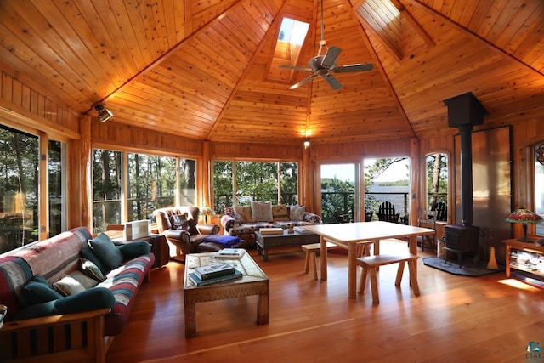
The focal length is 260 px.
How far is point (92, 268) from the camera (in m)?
2.637
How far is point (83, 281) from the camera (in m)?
2.534
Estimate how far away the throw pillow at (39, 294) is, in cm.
184.5
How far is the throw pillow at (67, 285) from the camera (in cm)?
210.9
